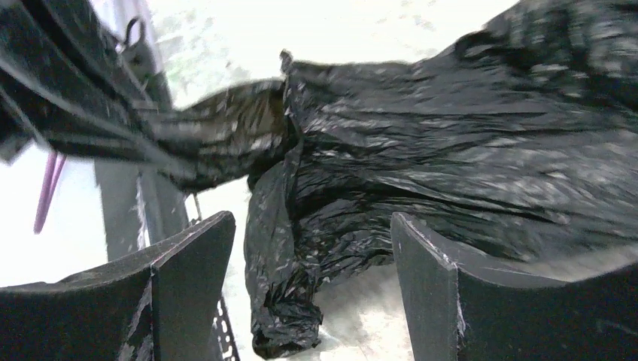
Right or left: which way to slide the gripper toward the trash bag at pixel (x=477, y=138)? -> right
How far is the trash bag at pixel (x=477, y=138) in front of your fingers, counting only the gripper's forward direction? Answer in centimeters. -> ~10.1 cm
